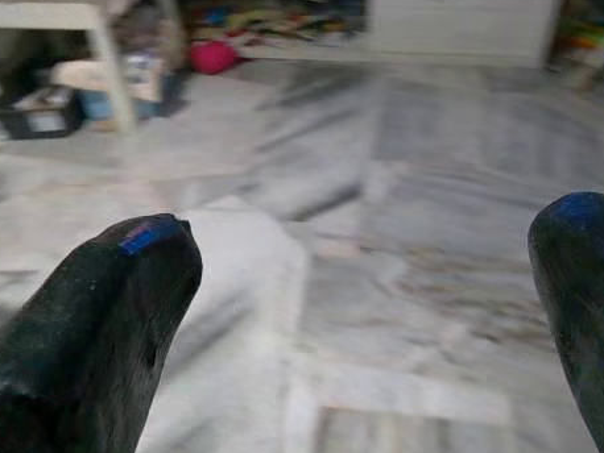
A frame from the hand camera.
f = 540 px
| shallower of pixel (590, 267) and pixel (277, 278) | Pixel (590, 267). |
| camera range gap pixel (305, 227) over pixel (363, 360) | 10.3 inches. |
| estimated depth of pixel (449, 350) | 38.8 inches. |
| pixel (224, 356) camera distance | 39.3 inches. |
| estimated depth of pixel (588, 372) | 3.2 inches. |
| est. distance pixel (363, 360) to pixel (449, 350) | 6.3 inches. |
